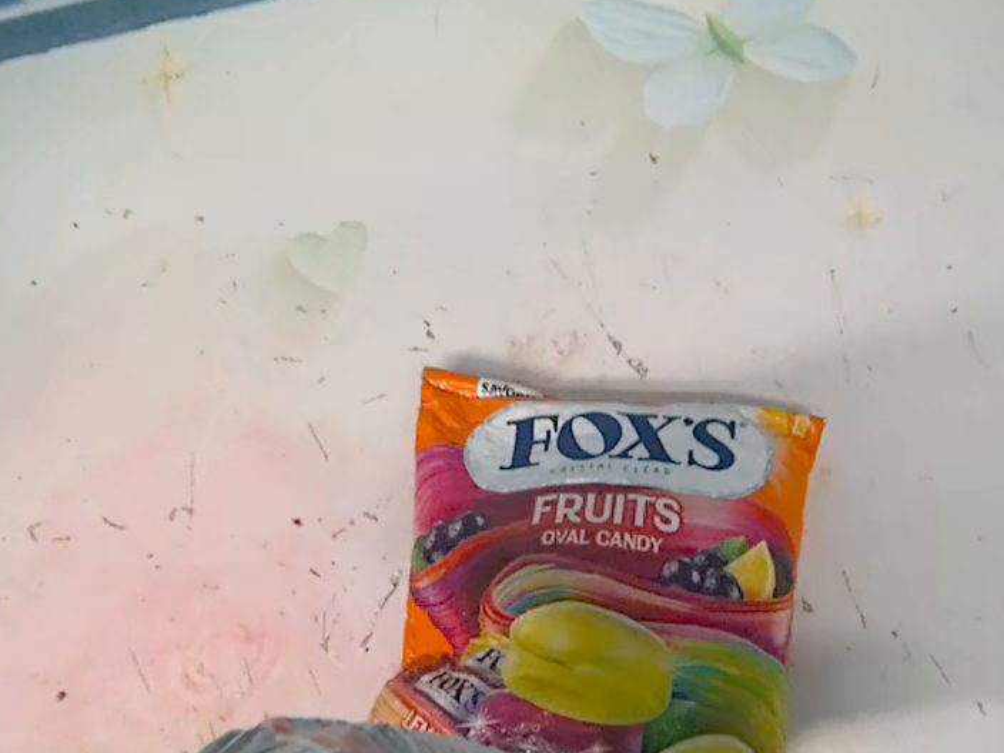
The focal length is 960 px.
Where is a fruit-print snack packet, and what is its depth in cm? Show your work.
Position in the image: (603, 562)
Edges: (412, 551), (793, 609)
Span in the image = √((793 - 412)² + (609 - 551)²) = 385 px
True span ≈ 11.6 cm
Depth = focal length × true span / span in the image = 960 × 11.6 / 385 = 28.9 cm
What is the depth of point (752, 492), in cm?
29.3
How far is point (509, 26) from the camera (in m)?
0.431
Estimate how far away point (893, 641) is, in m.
0.301
